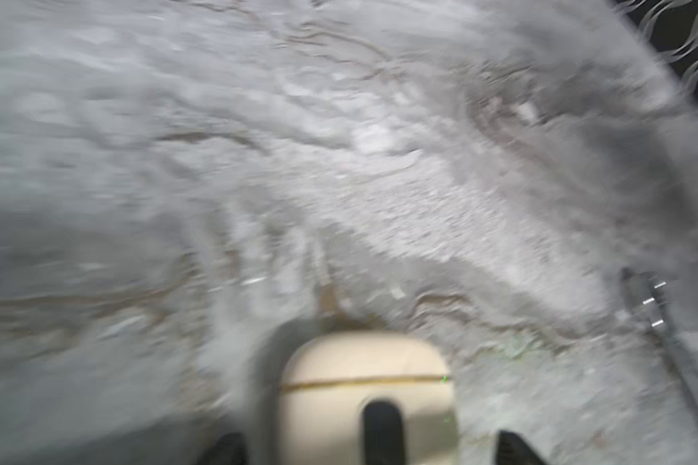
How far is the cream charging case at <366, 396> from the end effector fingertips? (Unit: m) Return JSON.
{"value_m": 0.017}
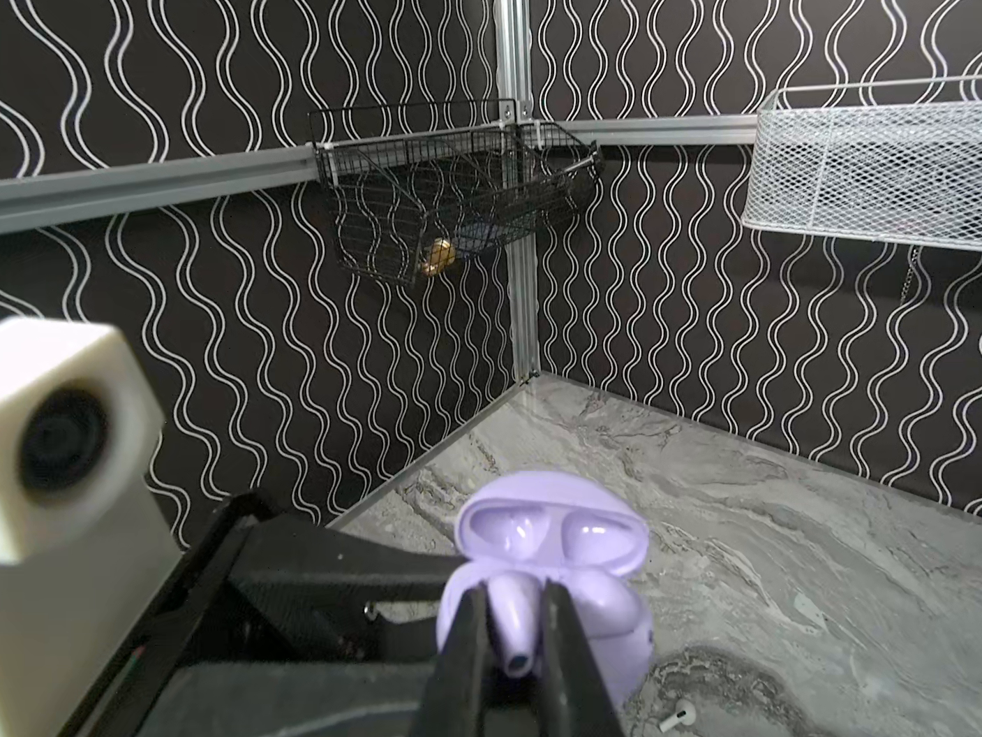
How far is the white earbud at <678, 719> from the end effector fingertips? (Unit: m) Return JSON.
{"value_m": 0.381}
